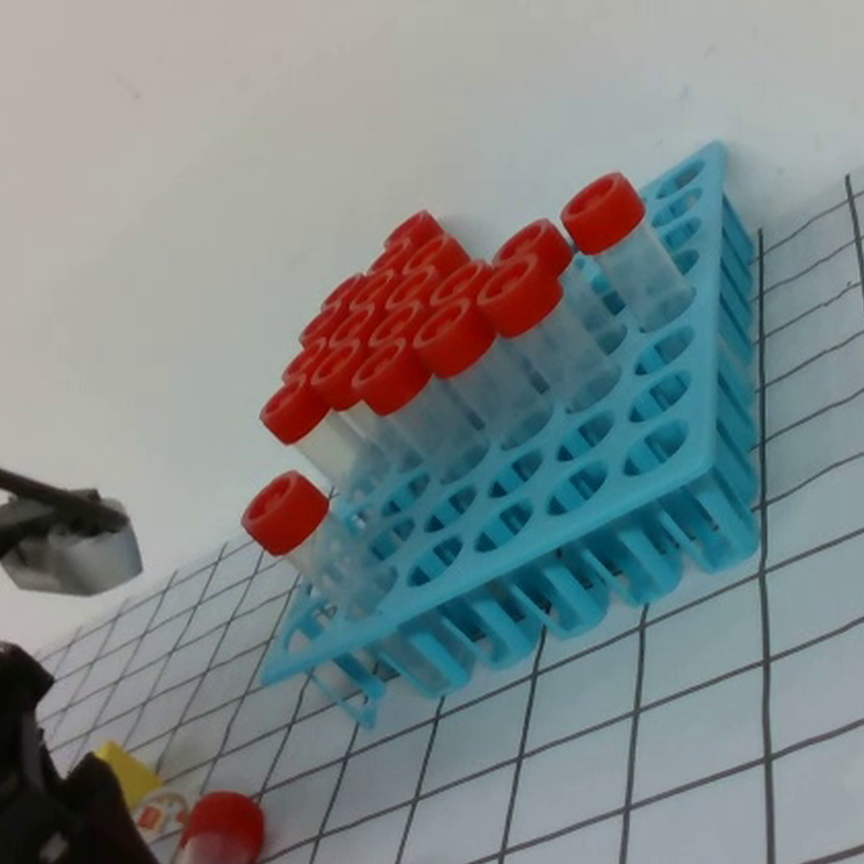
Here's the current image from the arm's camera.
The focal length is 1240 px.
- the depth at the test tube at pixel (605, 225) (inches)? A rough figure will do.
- 17 inches
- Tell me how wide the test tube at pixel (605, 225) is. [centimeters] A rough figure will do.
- 2 centimeters
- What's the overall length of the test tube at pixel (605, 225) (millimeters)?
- 56 millimeters
